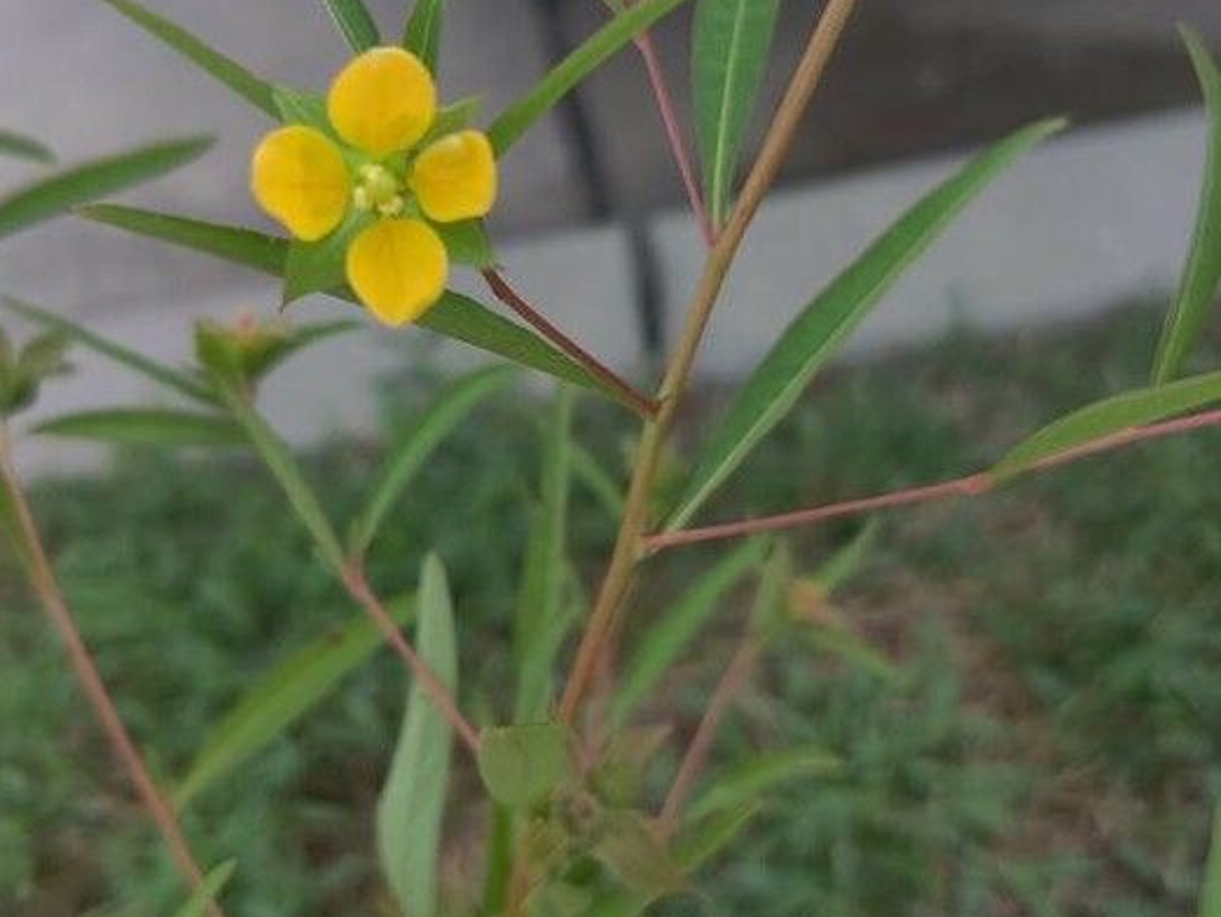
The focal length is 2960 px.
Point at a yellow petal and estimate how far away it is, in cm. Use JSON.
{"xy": [382, 101], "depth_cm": 19.8}
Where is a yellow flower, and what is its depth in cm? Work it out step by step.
Position in the image: (380, 181)
Opposite edges: (349, 64), (415, 319)
Size in the image = sqrt((415 - 349)**2 + (319 - 64)**2) = 263 px
Real size ~ 1.8 cm
Distance = focal length * real size / size in the image = 2960 * 1.8 / 263 = 20.3 cm
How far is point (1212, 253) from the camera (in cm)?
24.0
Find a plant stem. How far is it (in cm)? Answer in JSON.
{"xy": [735, 232], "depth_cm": 21.5}
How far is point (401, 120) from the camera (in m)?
0.197
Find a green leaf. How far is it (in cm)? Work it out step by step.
Position in the image: (272, 265)
Opposite edges: (85, 209), (618, 401)
Size in the image = sqrt((618 - 85)**2 + (401 - 209)**2) = 567 px
Real size ~ 4.0 cm
Distance = focal length * real size / size in the image = 2960 * 4.0 / 567 = 20.9 cm
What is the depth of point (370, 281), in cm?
19.9
